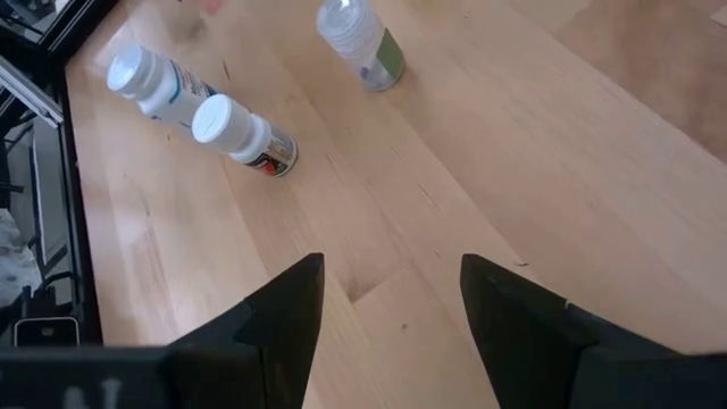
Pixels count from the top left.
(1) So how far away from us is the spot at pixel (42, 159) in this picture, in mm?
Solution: 467 mm
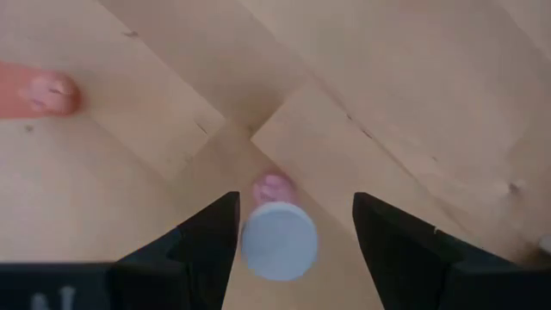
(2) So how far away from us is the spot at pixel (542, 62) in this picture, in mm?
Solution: 148 mm
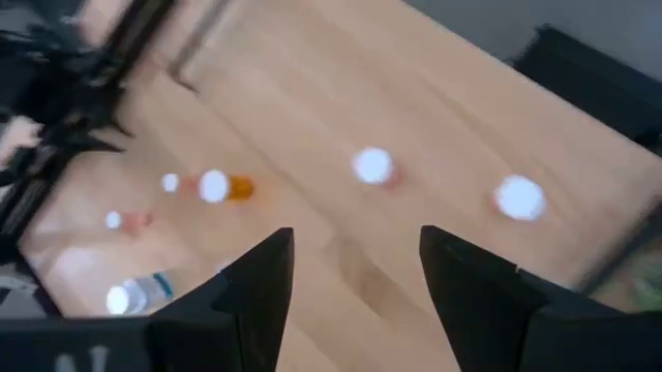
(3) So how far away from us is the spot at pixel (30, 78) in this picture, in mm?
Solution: 406 mm
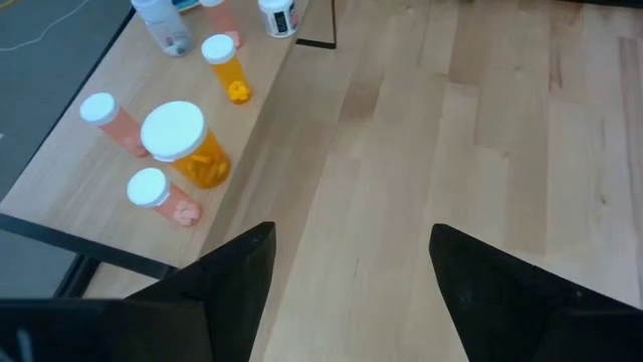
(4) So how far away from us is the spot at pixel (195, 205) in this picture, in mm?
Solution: 266 mm
